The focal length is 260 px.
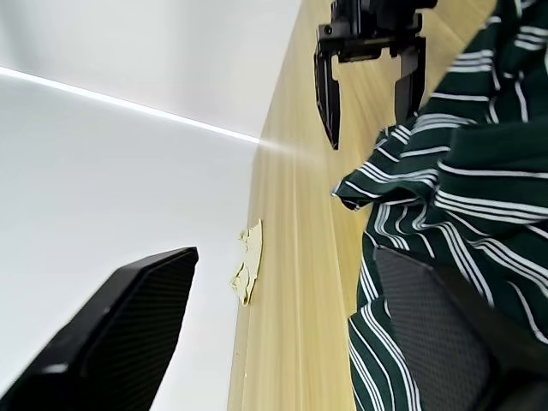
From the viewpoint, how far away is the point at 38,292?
1.922ft

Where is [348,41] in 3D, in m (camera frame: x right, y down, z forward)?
(0.058, -0.149, 0.213)

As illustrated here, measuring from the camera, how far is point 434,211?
18.3 cm

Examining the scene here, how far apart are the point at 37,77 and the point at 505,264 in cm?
130.4

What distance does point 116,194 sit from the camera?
2.497ft

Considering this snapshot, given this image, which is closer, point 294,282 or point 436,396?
point 436,396

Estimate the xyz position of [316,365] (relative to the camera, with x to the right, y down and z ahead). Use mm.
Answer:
(45, 166, 304)

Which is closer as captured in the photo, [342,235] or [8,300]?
[342,235]

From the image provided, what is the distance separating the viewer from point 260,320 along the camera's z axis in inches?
21.85

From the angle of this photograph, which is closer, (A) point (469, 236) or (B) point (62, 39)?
(A) point (469, 236)

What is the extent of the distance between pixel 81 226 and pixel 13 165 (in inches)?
10.41

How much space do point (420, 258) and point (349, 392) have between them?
22.6 centimetres

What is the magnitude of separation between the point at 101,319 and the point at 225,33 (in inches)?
37.36

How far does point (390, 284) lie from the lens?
0.088 metres

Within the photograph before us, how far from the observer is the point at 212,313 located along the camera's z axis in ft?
2.331

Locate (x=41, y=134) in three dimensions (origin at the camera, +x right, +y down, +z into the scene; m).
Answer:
(-0.711, -0.268, 0.775)

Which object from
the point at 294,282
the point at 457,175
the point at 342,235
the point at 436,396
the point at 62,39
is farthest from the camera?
the point at 62,39

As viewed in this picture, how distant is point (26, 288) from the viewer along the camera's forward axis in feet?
1.904

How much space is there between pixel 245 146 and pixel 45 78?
71.3 centimetres

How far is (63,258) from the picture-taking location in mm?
638

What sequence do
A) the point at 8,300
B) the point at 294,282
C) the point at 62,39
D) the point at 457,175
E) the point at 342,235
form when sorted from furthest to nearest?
the point at 62,39, the point at 8,300, the point at 294,282, the point at 342,235, the point at 457,175

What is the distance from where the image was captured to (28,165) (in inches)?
28.15

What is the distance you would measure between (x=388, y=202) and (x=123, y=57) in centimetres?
99.2
